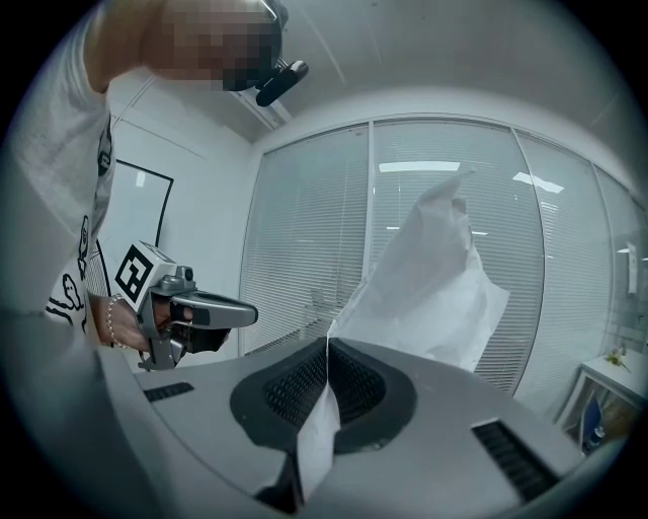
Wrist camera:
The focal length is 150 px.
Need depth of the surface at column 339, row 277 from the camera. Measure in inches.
~37.0 inches
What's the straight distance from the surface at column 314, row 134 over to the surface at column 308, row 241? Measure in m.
~0.969 meters
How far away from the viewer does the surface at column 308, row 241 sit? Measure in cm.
~106.6 centimeters
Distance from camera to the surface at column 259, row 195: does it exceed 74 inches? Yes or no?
no
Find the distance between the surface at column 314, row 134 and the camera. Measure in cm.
~110.5 centimeters
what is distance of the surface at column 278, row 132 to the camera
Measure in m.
~1.339 meters
